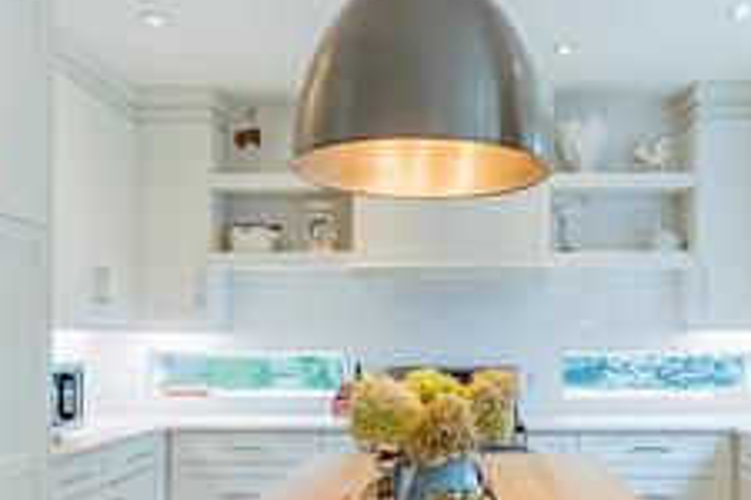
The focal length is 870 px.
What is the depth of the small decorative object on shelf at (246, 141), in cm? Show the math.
Endpoints: (246, 106), (246, 168)
Actual size ≈ 32.4 cm
Apparent size = 168 − 106 = 62 px
Distance from the camera = focal length × actual size / apparent size = 870 × 32.4 / 62 = 454.6 cm
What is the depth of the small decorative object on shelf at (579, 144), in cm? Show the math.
Endpoints: (583, 116), (583, 173)
Actual size ≈ 29.3 cm
Apparent size = 173 − 116 = 57 px
Distance from the camera = focal length × actual size / apparent size = 870 × 29.3 / 57 = 447.2 cm
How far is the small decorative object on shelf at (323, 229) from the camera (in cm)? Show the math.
Endpoints: (320, 199), (320, 252)
Actual size ≈ 27.7 cm
Apparent size = 252 − 199 = 53 px
Distance from the camera = focal length × actual size / apparent size = 870 × 27.7 / 53 = 454.7 cm
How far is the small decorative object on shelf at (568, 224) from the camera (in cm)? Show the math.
Endpoints: (571, 195), (567, 253)
Actual size ≈ 31.4 cm
Apparent size = √((571 − 567)² + (253 − 195)²) = 58 px
Distance from the camera = focal length × actual size / apparent size = 870 × 31.4 / 58 = 471.0 cm
